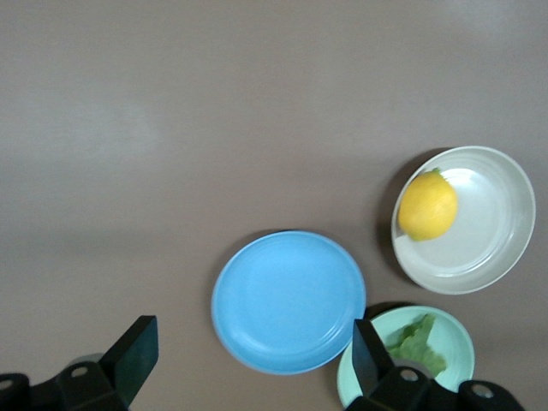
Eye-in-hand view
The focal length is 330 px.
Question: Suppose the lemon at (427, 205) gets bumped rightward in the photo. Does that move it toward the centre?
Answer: no

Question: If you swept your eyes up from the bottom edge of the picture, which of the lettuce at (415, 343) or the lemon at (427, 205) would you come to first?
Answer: the lettuce

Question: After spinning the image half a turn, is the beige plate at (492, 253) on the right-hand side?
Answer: no

